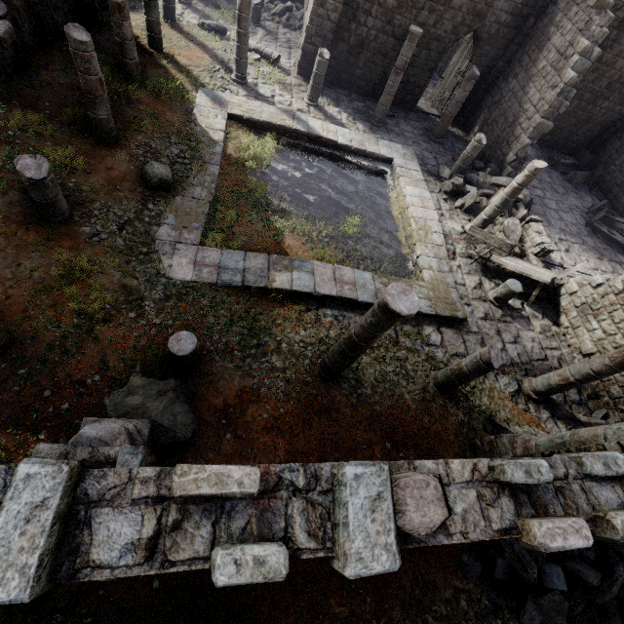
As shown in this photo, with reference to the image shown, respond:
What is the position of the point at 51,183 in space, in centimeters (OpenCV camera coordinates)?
(-577, -284, 691)

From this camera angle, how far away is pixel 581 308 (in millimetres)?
11383

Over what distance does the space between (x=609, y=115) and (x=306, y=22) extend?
18891 millimetres

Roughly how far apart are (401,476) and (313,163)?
1308 centimetres

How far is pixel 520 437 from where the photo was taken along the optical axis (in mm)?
7273

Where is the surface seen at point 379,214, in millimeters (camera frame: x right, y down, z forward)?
(2786, -4029, 12828)

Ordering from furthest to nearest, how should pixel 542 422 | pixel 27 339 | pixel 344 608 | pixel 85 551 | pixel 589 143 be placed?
pixel 589 143, pixel 542 422, pixel 27 339, pixel 344 608, pixel 85 551

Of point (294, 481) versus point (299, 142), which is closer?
point (294, 481)

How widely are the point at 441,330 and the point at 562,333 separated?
5.43 m

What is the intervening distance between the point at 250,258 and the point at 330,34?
43.9ft

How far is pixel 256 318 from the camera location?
27.3 feet

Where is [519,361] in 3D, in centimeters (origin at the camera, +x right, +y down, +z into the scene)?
(697, 166, 1050)

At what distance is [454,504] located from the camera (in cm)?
308

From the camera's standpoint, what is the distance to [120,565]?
7.42ft

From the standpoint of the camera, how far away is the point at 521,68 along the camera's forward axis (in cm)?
1527

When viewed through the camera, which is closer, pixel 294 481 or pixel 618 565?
pixel 294 481

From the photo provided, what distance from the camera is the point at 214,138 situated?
11570 millimetres

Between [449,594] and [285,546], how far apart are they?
20.1 ft

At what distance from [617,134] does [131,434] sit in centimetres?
2932

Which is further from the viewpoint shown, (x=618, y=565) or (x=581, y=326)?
(x=581, y=326)

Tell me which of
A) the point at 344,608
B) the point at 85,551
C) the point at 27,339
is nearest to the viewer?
the point at 85,551

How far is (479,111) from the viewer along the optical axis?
17672 millimetres

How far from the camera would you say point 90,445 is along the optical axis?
14.8 feet
